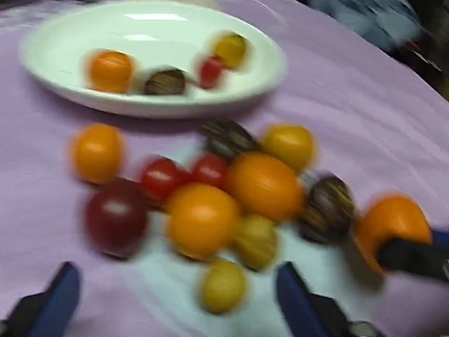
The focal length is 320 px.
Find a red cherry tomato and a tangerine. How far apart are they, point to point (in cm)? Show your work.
Red cherry tomato: pixel (210, 168), depth ≈ 19.4 cm
Tangerine: pixel (265, 187), depth ≈ 17.5 cm
Gap across the image ≈ 3.2 cm
Depth gap = 19.4 − 17.5 = 1.9 cm
Total distance = √(gap across the image² + depth gap²) = √(3.2² + 1.9²) = 3.7 cm
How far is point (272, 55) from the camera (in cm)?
30.6
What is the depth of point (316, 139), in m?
0.263
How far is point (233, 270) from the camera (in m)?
0.149
